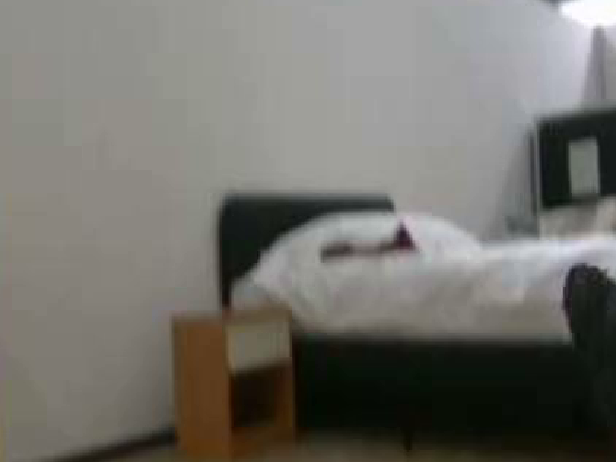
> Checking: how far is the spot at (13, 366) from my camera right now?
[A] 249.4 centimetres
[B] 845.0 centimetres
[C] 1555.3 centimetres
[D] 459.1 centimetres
[A] 249.4 centimetres
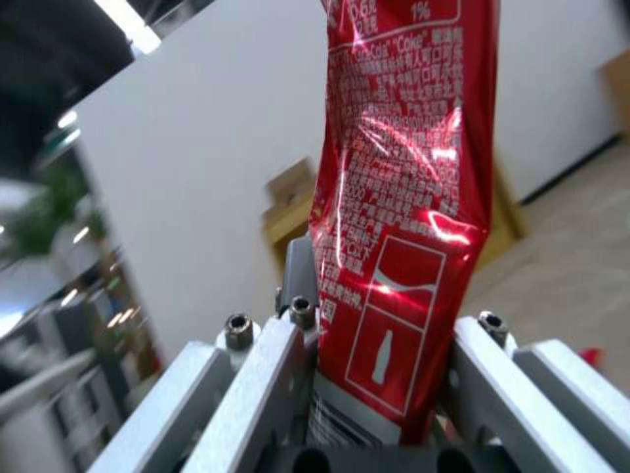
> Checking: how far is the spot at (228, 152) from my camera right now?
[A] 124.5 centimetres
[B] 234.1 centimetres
[B] 234.1 centimetres
